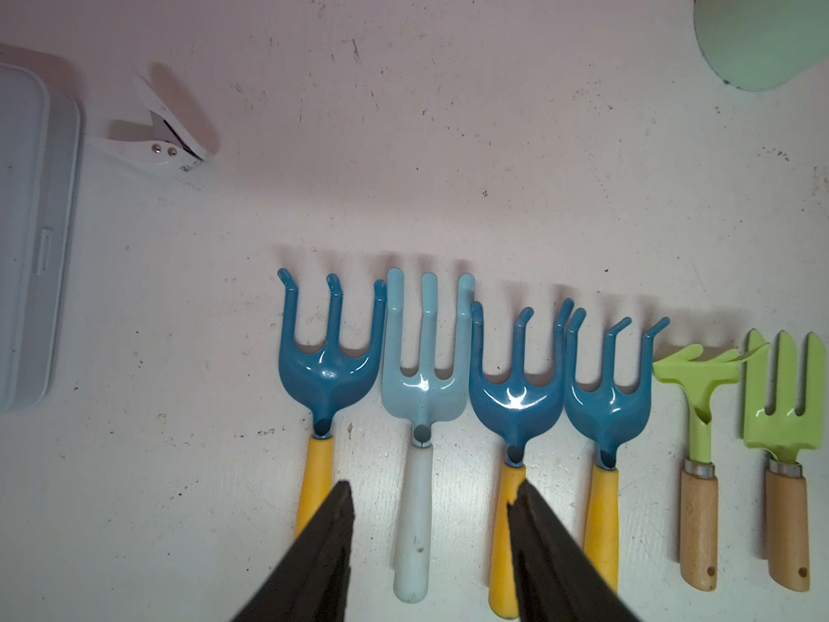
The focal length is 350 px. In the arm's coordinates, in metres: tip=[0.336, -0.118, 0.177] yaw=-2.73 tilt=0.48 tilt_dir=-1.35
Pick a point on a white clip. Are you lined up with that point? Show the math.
White clip: at (172, 154)
Where the gripper would land: (409, 382)
Gap right in the picture ≈ -0.152 m
Gap up in the picture ≈ 0.144 m
Picture right, in the arm's axes = (cos(yaw), sin(yaw)) = (cos(-2.73), sin(-2.73)) = (-0.916, -0.400)
Picture up, in the arm's axes = (-sin(yaw), cos(yaw)) = (0.400, -0.916)
Move = gap right × picture right + gap up × picture up = -0.152 × (-0.916, -0.400) + 0.144 × (0.400, -0.916) = (0.197, -0.071) m
Target = tip + move = (0.336, -0.118) + (0.197, -0.071) = (0.533, -0.189) m
Length of the move = √(0.197² + (-0.071)²) = 0.209 m
Lined up (within 0.02 m)? 0.209 ≥ 0.02, so no
